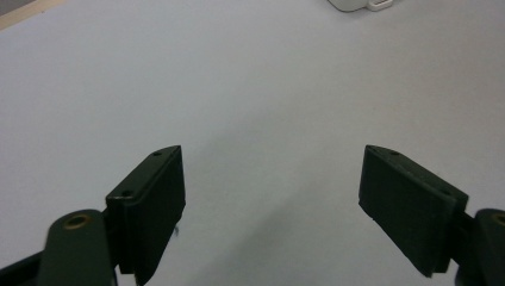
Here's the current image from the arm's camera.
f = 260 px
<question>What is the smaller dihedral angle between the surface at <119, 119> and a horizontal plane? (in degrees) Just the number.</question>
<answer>0</answer>
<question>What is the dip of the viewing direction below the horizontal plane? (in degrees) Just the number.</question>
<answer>58</answer>
